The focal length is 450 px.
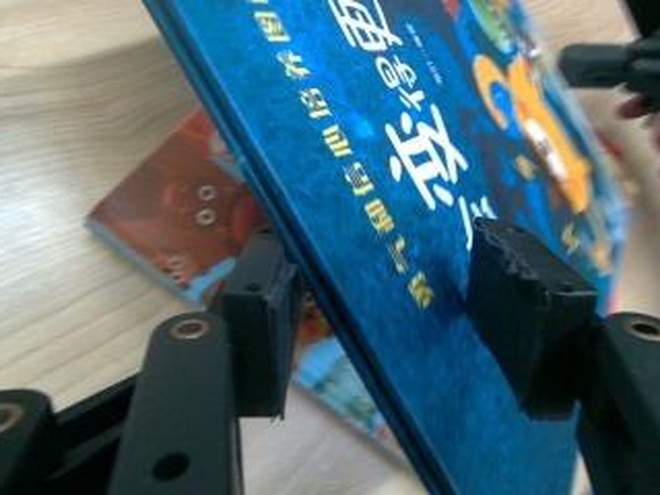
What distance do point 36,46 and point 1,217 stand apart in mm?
70

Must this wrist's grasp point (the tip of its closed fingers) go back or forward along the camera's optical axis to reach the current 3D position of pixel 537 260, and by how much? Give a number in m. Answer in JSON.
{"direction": "back", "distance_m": 0.027}

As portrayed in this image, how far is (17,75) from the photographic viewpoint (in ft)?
0.570

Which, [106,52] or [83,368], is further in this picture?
[106,52]

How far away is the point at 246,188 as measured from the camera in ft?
0.612

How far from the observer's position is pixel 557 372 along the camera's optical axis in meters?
0.077

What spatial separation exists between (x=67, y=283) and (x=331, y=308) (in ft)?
0.425

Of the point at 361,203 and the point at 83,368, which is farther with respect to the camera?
the point at 83,368

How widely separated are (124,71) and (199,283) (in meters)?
0.099

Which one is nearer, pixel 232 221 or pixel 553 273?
pixel 553 273

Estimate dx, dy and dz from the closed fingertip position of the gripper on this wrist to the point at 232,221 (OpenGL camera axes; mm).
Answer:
(-52, 12, -70)

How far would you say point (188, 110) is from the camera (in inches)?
7.98

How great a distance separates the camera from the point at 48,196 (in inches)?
6.76

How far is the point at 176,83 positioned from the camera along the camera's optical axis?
20.2 centimetres

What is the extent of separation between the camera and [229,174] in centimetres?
18.4

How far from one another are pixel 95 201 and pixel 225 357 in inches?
5.58

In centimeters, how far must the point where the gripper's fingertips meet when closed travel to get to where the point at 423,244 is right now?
1.1

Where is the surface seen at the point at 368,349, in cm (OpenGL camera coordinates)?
(0.7, -1.9, -8.5)

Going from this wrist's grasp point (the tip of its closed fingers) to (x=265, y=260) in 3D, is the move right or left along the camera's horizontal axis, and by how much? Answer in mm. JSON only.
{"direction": "left", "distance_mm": 25}

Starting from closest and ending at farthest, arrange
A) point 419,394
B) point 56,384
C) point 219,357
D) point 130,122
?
point 219,357
point 419,394
point 56,384
point 130,122

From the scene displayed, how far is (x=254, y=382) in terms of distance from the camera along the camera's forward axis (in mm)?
79

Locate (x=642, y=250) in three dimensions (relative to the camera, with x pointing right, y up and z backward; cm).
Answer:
(25.8, -0.3, -36.0)

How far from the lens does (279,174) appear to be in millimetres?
85

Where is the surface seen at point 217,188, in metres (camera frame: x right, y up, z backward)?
(-0.045, 0.024, -0.181)

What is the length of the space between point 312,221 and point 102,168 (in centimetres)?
13.3

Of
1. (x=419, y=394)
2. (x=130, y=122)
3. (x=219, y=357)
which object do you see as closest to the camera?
(x=219, y=357)
